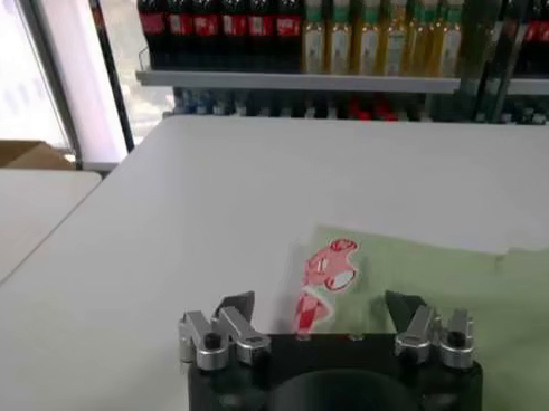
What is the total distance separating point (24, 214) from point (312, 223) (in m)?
0.26

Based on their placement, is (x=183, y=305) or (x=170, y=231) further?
(x=170, y=231)

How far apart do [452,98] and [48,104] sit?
5.803ft

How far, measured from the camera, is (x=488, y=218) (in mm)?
336

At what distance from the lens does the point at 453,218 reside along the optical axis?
33.8 cm

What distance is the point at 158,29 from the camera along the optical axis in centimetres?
99.8

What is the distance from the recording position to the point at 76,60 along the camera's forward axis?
5.566ft

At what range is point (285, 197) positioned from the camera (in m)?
0.37

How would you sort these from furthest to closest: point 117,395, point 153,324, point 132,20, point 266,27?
1. point 132,20
2. point 266,27
3. point 153,324
4. point 117,395

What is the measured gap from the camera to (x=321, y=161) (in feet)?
1.42

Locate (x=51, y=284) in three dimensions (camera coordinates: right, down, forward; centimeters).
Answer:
(-16.4, 5.8, 28.2)

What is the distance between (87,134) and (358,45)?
146.6 cm

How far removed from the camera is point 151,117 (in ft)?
5.48

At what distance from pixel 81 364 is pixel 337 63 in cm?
95.3

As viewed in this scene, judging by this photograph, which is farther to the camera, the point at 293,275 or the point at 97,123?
the point at 97,123

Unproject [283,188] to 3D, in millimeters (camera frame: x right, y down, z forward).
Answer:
(10, -18, 388)

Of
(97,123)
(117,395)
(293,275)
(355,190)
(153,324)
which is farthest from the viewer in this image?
(97,123)

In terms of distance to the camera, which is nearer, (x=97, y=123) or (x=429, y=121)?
(x=429, y=121)

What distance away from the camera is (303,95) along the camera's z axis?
1246 mm

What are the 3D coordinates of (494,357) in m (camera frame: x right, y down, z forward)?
(0.135, 0.093, 0.213)

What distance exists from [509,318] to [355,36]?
0.91 m

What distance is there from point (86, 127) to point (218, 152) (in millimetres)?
1677

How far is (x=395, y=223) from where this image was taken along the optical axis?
33.3 cm
